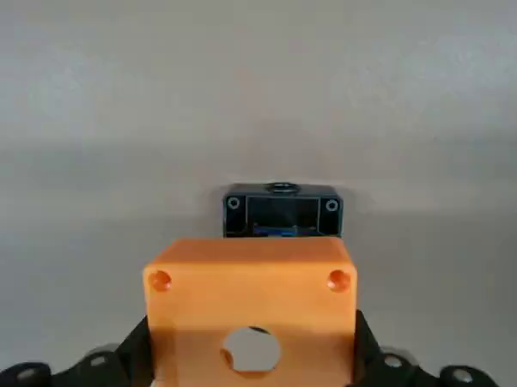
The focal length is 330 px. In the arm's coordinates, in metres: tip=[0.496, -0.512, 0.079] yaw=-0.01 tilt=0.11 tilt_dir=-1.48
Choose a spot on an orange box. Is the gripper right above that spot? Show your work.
Orange box: pixel (210, 287)
Where the gripper would land: (258, 316)
Offset right in the image ~ -0.014 m
Offset up in the image ~ 0.031 m
Image right, in the arm's axes = (cos(yaw), sin(yaw)) = (cos(-0.01), sin(-0.01)) = (1.000, -0.010)
Image up, in the arm's axes = (-sin(yaw), cos(yaw)) = (0.010, 1.000)
Move = offset right * image right + offset up * image up = -0.014 * (1.000, -0.010) + 0.031 * (0.010, 1.000) = (-0.014, 0.031) m
Goal = tip + move = (0.496, -0.512) + (-0.014, 0.031) = (0.482, -0.481) m
Length of the move = sqrt((-0.014)**2 + 0.031**2) = 0.034 m
Lined up (within 0.02 m)? 0.034 >= 0.02, so no
